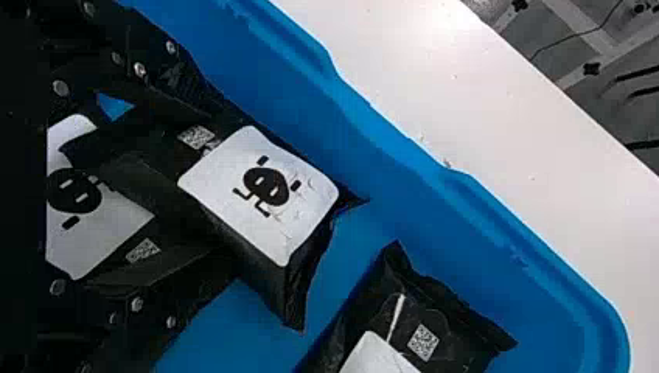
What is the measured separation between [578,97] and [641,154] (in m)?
0.355

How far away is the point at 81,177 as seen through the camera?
0.162 m

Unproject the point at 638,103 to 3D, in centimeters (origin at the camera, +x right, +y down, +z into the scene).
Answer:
(132.1, -35.2, 142.9)

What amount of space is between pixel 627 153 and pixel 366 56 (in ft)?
0.828

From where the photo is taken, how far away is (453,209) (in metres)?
0.168

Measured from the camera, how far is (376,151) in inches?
6.68

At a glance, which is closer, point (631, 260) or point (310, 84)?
point (310, 84)

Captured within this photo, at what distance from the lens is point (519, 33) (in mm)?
1368

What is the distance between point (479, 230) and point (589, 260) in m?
0.164

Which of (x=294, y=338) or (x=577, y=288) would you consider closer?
(x=577, y=288)

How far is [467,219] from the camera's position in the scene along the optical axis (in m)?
0.167

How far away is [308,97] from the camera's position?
17.4 cm

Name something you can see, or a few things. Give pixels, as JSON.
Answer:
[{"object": "black packets", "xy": [260, 190]}]

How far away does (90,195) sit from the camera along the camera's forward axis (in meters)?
0.163

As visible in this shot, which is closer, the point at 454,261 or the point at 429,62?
the point at 454,261

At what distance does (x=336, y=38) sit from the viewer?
10.08 inches

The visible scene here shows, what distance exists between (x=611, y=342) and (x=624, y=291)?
13.9 centimetres

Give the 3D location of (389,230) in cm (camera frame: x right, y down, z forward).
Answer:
(3.8, 2.9, 21.4)
